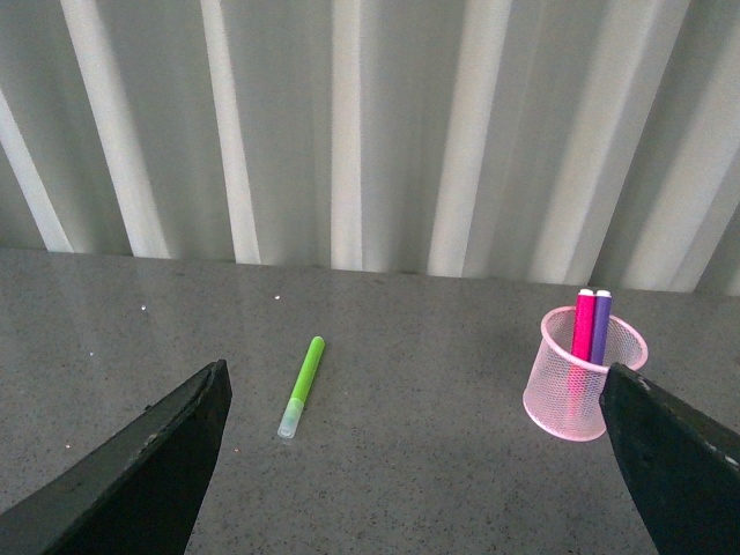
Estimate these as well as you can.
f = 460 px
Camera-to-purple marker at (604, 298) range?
41.0 cm.
